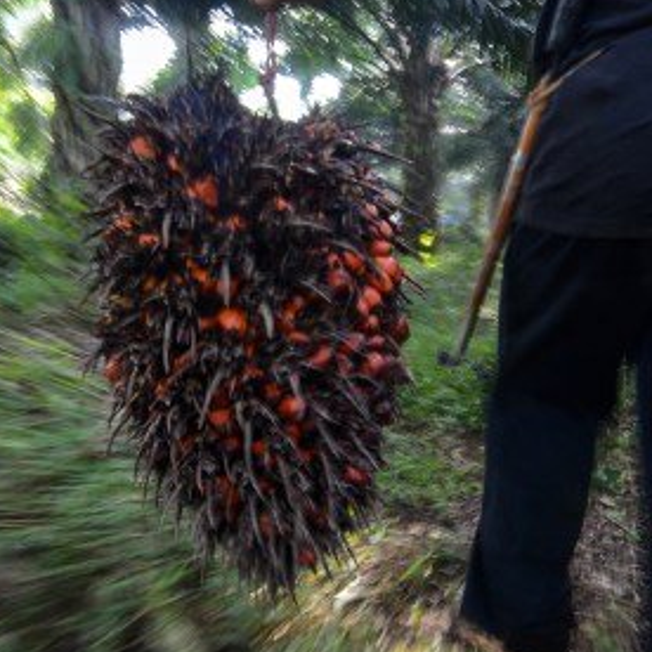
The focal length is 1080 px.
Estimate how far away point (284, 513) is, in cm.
94.9
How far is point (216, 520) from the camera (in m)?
0.962
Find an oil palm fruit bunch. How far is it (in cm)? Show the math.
Pixel: (246, 322)
Edges: (209, 81), (294, 582)
Size in pixels = √((294 − 209)² + (582 − 81)²) = 508 px
Actual size ≈ 44.0 cm
Depth = focal length × actual size / size in pixels = 1080 × 44.0 / 508 = 93.5 cm
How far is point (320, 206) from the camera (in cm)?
94.7
